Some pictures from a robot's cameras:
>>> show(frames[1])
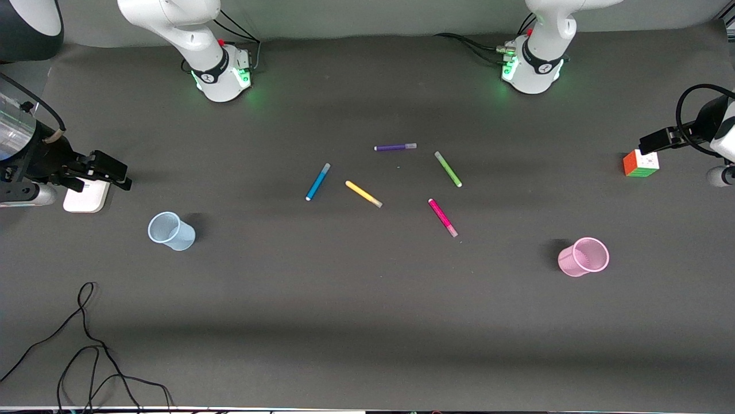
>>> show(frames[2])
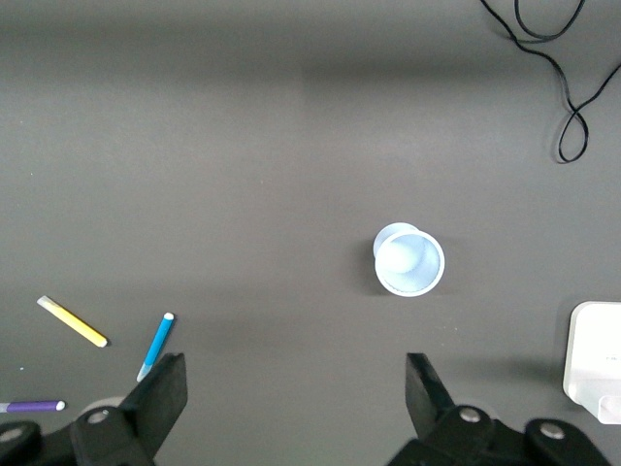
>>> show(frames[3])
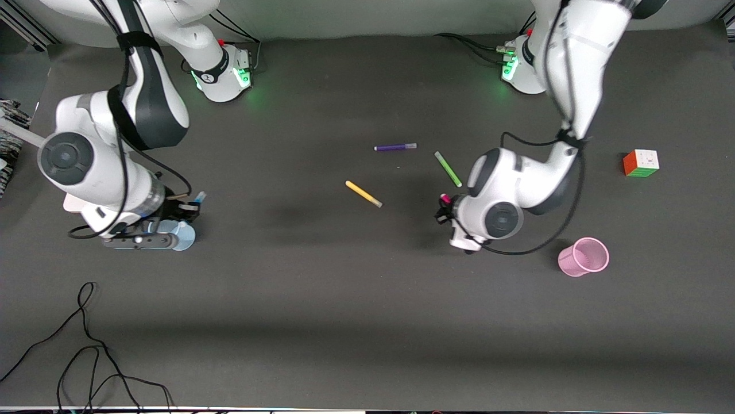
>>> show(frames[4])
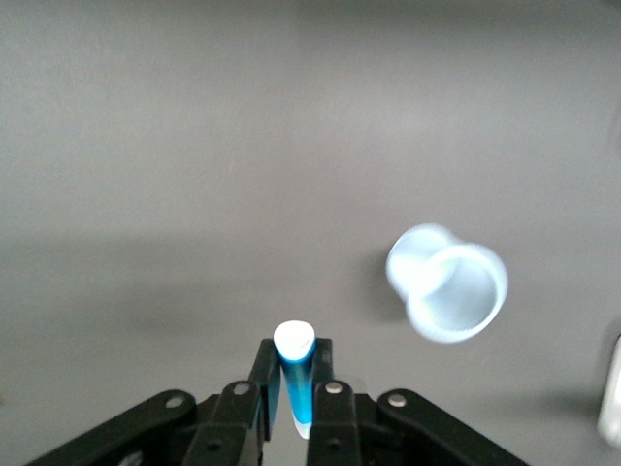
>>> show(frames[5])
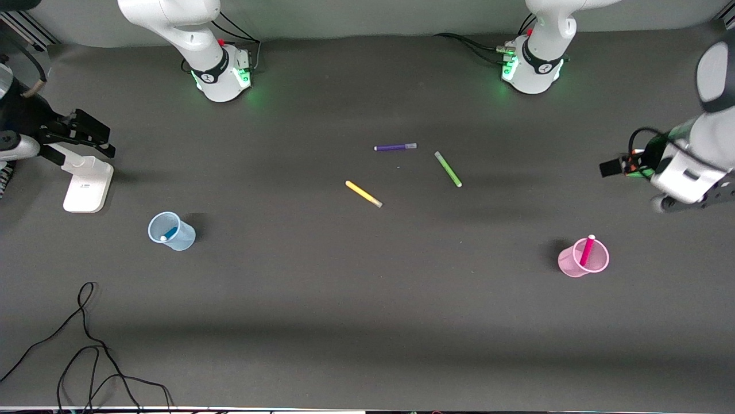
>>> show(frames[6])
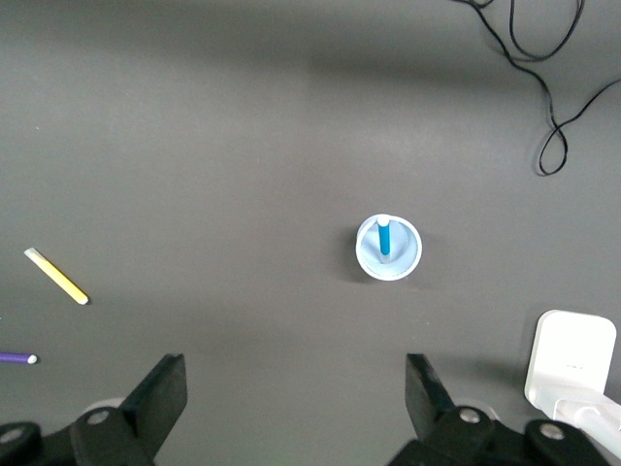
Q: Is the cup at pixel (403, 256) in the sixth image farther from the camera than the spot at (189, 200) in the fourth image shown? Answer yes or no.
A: Yes.
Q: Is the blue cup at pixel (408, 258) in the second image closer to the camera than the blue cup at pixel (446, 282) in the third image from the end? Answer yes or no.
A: No.
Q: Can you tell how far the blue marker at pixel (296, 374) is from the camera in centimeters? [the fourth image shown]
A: 14.7 cm.
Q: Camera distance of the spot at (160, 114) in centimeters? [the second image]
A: 57.7 cm.
